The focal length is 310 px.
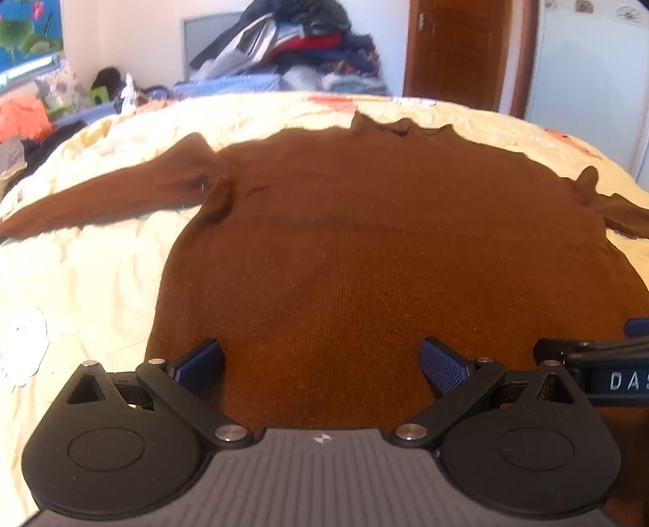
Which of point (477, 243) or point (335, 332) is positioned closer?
point (335, 332)

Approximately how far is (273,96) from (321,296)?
0.514m

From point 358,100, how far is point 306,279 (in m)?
0.472

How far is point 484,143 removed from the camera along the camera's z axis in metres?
0.363

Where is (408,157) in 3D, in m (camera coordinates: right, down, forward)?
(0.084, -0.106, 0.282)

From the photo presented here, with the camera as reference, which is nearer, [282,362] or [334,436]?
[334,436]

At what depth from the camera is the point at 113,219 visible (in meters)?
0.206

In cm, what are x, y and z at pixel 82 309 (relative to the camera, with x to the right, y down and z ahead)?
(-14.3, 2.6, 13.6)

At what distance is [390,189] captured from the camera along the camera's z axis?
228mm

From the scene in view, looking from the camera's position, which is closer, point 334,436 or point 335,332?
point 334,436

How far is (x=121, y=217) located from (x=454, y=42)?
262.3cm

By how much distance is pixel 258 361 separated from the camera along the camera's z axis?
0.394 ft

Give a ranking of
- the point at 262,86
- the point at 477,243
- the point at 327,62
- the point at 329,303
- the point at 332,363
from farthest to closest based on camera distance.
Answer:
the point at 327,62 > the point at 262,86 > the point at 477,243 > the point at 329,303 > the point at 332,363

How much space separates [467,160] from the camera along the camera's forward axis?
0.285 metres

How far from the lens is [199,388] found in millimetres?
97

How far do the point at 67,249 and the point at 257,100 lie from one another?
0.433 meters

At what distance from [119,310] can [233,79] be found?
0.907 meters

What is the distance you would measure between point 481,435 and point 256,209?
0.612 feet

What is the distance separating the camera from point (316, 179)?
236 mm

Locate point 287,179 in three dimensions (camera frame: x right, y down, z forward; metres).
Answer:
(-0.030, -0.067, 0.237)

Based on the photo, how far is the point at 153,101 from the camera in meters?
0.570

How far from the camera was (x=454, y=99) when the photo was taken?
2097 mm

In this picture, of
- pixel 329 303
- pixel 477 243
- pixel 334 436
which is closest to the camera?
pixel 334 436
